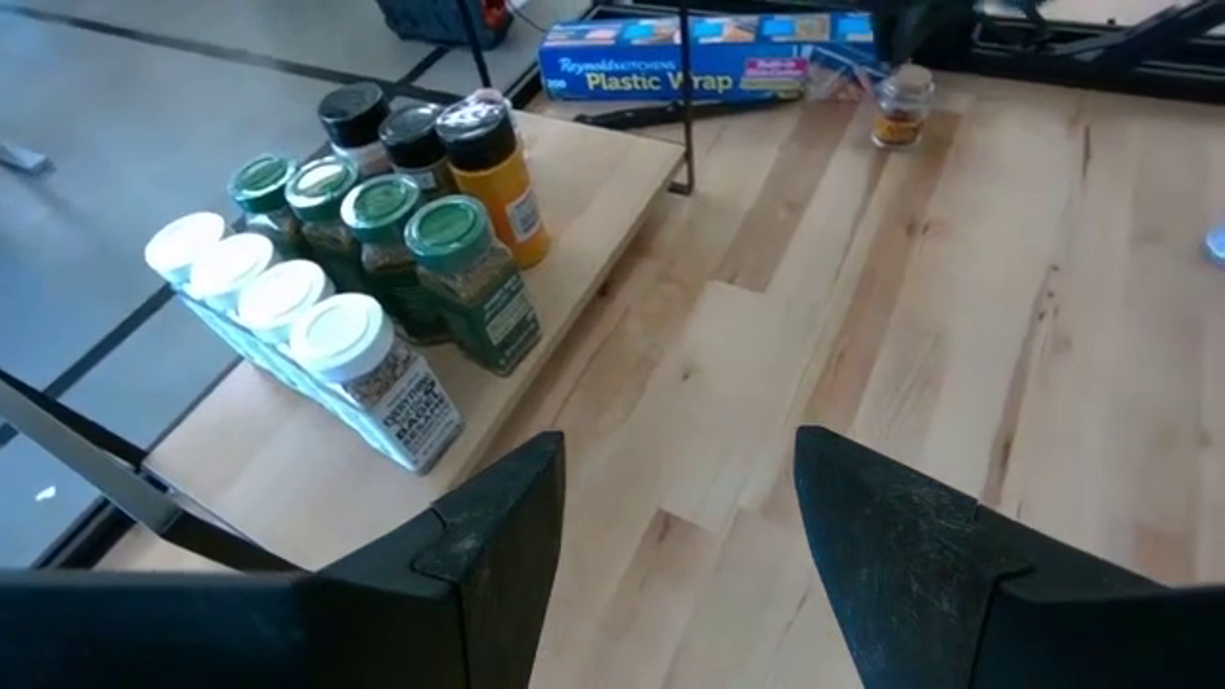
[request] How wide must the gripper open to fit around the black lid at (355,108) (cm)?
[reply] about 4 centimeters
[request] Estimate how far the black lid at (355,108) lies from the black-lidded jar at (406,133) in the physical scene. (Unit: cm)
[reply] about 5 centimeters
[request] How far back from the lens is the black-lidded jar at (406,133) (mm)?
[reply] about 383 millimeters
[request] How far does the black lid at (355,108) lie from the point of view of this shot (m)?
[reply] about 0.40 meters
